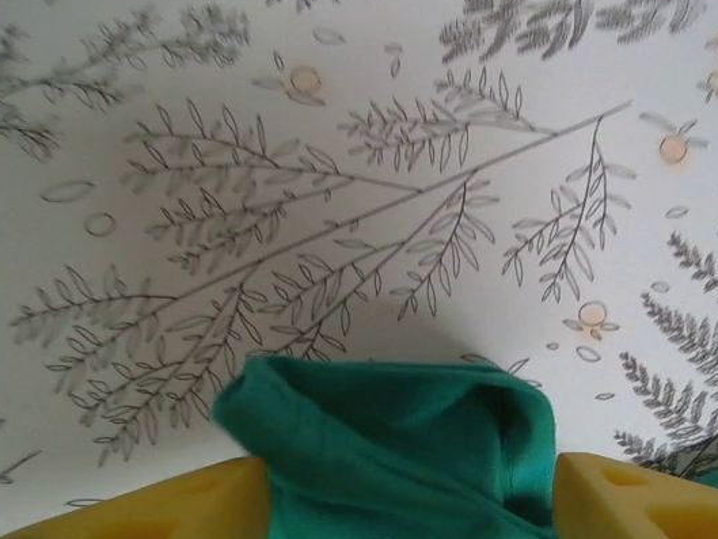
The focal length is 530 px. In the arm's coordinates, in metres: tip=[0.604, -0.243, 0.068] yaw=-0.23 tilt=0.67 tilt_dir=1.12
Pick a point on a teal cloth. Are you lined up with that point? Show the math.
Teal cloth: pixel (414, 470)
Where the gripper would land if lowered straight down: (402, 468)
Gap right in the image ≈ 0.003 m
Gap up in the image ≈ 0.000 m
Image right, in the arm's axes = (cos(yaw), sin(yaw)) = (cos(-0.23), sin(-0.23)) = (0.974, -0.228)
Image up, in the arm's axes = (-sin(yaw), cos(yaw)) = (0.228, 0.974)
Move = gap right * image right + gap up * image up = 0.003 * (0.974, -0.228) + 0.000 * (0.228, 0.974) = (0.003, -0.001) m
New position = tip + move = (0.604, -0.243) + (0.003, -0.001) = (0.607, -0.244) m
Length of the move = sqrt(0.003^2 + (-0.001)^2) = 0.003 m
Lined up (within 0.02 m)? 0.003 < 0.02, so yes
